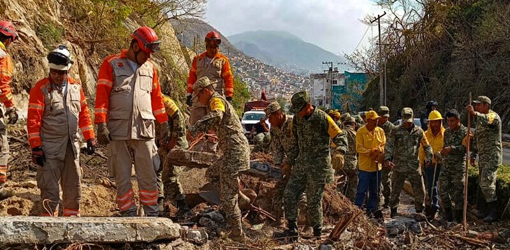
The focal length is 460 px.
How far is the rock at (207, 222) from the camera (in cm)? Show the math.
Endpoints: (198, 220), (215, 224)
True size ≈ 22.9 cm
Apparent size = √((215 − 198)² + (224 − 220)²) = 17 px
Depth = focal length × true size ÷ apparent size = 460 × 22.9 ÷ 17 = 619.6 cm
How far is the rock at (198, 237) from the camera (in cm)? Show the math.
Endpoints: (184, 236), (208, 236)
True size ≈ 24.1 cm
Apparent size = 208 − 184 = 24 px
Depth = focal length × true size ÷ apparent size = 460 × 24.1 ÷ 24 = 461.9 cm
